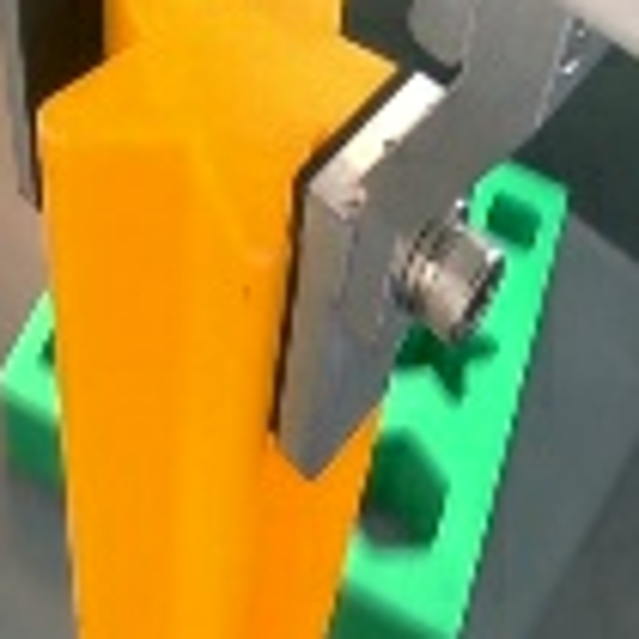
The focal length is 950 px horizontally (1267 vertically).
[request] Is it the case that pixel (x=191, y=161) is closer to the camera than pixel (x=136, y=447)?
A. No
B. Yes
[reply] B.
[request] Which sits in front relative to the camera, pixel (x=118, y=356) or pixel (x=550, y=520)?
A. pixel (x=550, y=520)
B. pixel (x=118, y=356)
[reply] B.
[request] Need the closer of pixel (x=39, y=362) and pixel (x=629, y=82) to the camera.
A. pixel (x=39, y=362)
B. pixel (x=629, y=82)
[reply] A.
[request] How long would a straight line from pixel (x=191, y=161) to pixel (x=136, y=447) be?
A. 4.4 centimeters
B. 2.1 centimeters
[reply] A.
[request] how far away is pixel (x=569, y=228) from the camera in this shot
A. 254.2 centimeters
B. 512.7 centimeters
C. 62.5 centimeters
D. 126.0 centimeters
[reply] C.
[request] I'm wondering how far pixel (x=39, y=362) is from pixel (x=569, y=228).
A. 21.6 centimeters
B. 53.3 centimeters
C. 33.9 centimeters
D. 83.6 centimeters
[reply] C.
